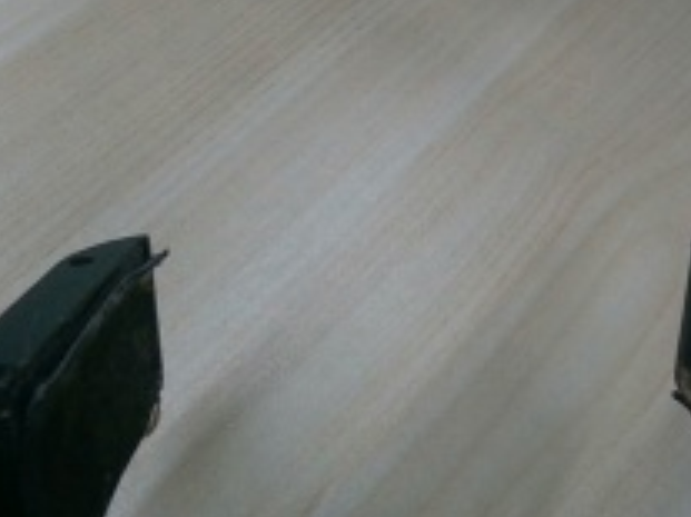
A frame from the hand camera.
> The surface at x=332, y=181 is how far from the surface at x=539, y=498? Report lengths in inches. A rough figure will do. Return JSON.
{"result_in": 3}
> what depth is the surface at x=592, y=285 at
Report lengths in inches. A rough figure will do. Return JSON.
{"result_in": 5}
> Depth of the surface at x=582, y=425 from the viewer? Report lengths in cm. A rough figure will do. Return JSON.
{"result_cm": 12}
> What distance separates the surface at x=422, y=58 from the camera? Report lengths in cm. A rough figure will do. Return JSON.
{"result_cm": 16}
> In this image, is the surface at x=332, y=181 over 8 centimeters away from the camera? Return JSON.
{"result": true}
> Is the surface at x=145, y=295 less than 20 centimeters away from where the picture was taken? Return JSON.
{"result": true}
